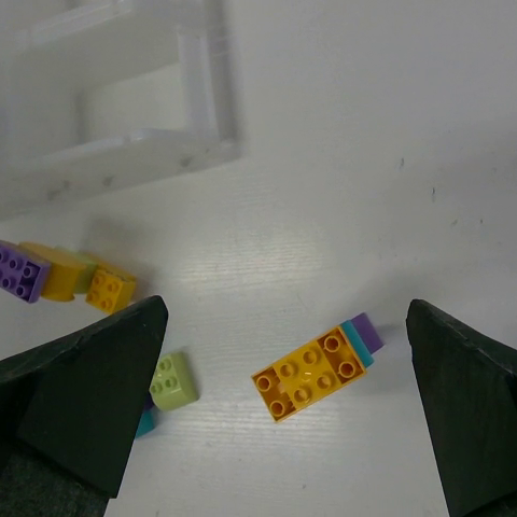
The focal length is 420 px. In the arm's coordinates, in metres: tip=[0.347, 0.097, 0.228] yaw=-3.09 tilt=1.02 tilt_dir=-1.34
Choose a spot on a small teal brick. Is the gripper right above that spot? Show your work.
Small teal brick: pixel (357, 341)
Going straight down, the gripper lands at: (369, 307)
Error right in the picture ≈ 0.007 m, after correcting for the viewing angle (in raw pixels, the point is left of the landing spot)
Error up in the picture ≈ -0.020 m
Picture right, in the arm's axes = (cos(yaw), sin(yaw)) = (cos(-3.09), sin(-3.09)) = (-0.999, -0.052)
Picture up, in the arm's axes = (-sin(yaw), cos(yaw)) = (0.052, -0.999)
Move = error right × picture right + error up × picture up = 0.007 × (-0.999, -0.052) + (-0.020) × (0.052, -0.999) = (-0.008, 0.020) m
Target = tip + move = (0.347, 0.097) + (-0.008, 0.020) = (0.339, 0.117) m
Distance to move = √((-0.008)² + 0.020²) = 0.022 m
Lined up (within 0.02 m)? 0.022 ≥ 0.02, so no
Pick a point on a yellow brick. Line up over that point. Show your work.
Yellow brick: pixel (325, 365)
Going straight down, the gripper lands at: (369, 307)
Error right in the picture ≈ -0.009 m
Error up in the picture ≈ -0.033 m
Picture right, in the arm's axes = (cos(yaw), sin(yaw)) = (cos(-3.09), sin(-3.09)) = (-0.999, -0.052)
Picture up, in the arm's axes = (-sin(yaw), cos(yaw)) = (0.052, -0.999)
Move = error right × picture right + error up × picture up = -0.009 × (-0.999, -0.052) + (-0.033) × (0.052, -0.999) = (0.007, 0.033) m
Target = tip + move = (0.347, 0.097) + (0.007, 0.033) = (0.354, 0.130) m
Distance to move = √(0.007² + 0.033²) = 0.034 m
Already lined up (within 0.02 m)? 0.034 ≥ 0.02, so no
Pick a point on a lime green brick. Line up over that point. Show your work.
Lime green brick: pixel (172, 388)
Going straight down, the gripper lands at: (369, 307)
Error right in the picture ≈ -0.169 m
Error up in the picture ≈ -0.070 m
Picture right, in the arm's axes = (cos(yaw), sin(yaw)) = (cos(-3.09), sin(-3.09)) = (-0.999, -0.052)
Picture up, in the arm's axes = (-sin(yaw), cos(yaw)) = (0.052, -0.999)
Move = error right × picture right + error up × picture up = -0.169 × (-0.999, -0.052) + (-0.070) × (0.052, -0.999) = (0.165, 0.079) m
Target = tip + move = (0.347, 0.097) + (0.165, 0.079) = (0.512, 0.176) m
Distance to move = √(0.165² + 0.079²) = 0.183 m
Already lined up (within 0.02 m)? 0.183 ≥ 0.02, so no
